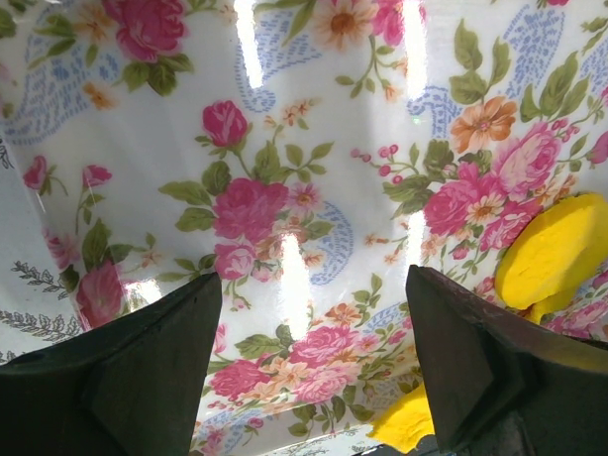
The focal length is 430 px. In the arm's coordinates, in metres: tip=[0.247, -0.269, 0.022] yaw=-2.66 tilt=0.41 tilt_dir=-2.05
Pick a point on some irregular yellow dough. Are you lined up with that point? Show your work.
Irregular yellow dough: at (563, 245)
Where the gripper would land: (303, 255)
Offset right in the picture ≈ 0.118 m
Offset up in the picture ≈ -0.018 m (measured in the arm's xy plane; from this camera angle, the point appears above the landing spot)
Picture right, in the arm's axes = (cos(yaw), sin(yaw)) = (cos(-2.66), sin(-2.66)) = (-0.886, -0.463)
Picture up, in the arm's axes = (-sin(yaw), cos(yaw)) = (0.463, -0.886)
Move = offset right × picture right + offset up × picture up = 0.118 × (-0.886, -0.463) + (-0.018) × (0.463, -0.886) = (-0.113, -0.039) m
New position = tip + move = (0.247, -0.269) + (-0.113, -0.039) = (0.134, -0.308) m
Distance to move = √((-0.113)² + (-0.039)²) = 0.120 m
Lined up (within 0.02 m)? 0.120 ≥ 0.02, so no
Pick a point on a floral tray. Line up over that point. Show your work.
Floral tray: at (301, 136)
Where the gripper would land: (303, 255)
Offset right in the picture ≈ 0.000 m
Offset up in the picture ≈ 0.047 m
Picture right, in the arm's axes = (cos(yaw), sin(yaw)) = (cos(-2.66), sin(-2.66)) = (-0.886, -0.463)
Picture up, in the arm's axes = (-sin(yaw), cos(yaw)) = (0.463, -0.886)
Move = offset right × picture right + offset up × picture up = 0.000 × (-0.886, -0.463) + 0.047 × (0.463, -0.886) = (0.022, -0.042) m
New position = tip + move = (0.247, -0.269) + (0.022, -0.042) = (0.269, -0.311) m
Distance to move = √(0.022² + (-0.042)²) = 0.047 m
Lined up to begin with (within 0.02 m)? 0.047 ≥ 0.02, so no
